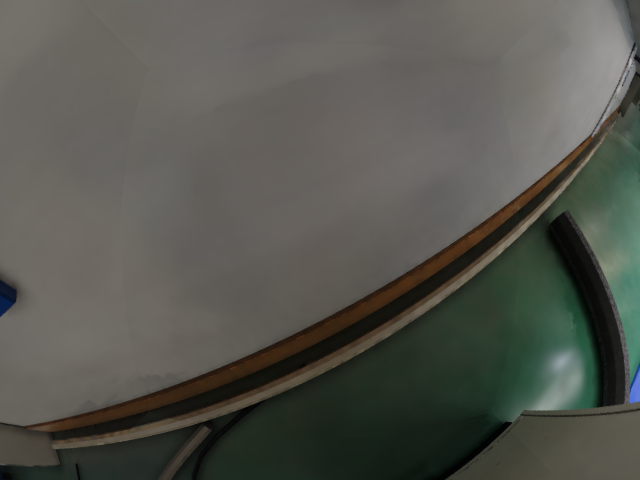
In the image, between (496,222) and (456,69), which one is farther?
(496,222)

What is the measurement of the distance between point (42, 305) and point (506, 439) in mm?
749

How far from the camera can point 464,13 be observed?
0.100m

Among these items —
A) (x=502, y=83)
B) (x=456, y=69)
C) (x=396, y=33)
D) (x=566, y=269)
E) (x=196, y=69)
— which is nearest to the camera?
(x=196, y=69)

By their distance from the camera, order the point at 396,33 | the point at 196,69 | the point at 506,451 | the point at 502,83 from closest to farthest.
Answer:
the point at 196,69, the point at 396,33, the point at 502,83, the point at 506,451

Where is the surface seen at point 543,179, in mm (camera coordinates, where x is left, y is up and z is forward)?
(-796, 215, 637)

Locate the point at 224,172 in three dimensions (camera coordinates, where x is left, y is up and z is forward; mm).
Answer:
(53, 37, 130)

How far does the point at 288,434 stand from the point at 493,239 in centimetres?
82.5

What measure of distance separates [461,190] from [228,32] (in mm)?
344

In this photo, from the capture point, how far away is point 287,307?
334mm

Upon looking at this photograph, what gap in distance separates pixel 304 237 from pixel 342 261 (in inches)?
3.70

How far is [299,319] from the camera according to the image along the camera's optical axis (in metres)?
0.404

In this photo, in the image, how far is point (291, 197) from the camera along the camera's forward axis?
6.83 inches

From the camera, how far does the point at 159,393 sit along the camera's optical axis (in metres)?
0.398

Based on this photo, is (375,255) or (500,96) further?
(375,255)

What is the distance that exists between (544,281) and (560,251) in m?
0.188

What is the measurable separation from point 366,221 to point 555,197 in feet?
3.444

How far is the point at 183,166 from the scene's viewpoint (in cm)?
11.4

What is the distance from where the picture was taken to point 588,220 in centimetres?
69.9

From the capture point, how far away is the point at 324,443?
457mm

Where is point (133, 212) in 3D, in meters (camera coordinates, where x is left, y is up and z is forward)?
(0.105, 0.015, 0.115)

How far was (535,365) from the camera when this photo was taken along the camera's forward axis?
0.476 m
